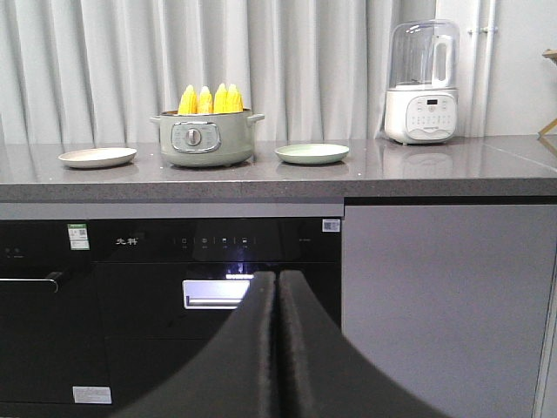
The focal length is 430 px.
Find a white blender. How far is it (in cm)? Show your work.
Position in the image: (420, 83)
Endpoints: (420, 143), (421, 21)
Span in pixels = sqrt((421 - 420)^2 + (143 - 21)^2) = 122 px
True span: about 35.9 cm
Distance = focal length * true span / span in pixels = 430 * 35.9 / 122 = 126.5 cm
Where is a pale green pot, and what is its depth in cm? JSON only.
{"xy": [205, 140], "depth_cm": 101.9}
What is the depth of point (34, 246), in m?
1.025
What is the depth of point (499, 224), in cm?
92.8
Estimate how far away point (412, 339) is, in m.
1.021
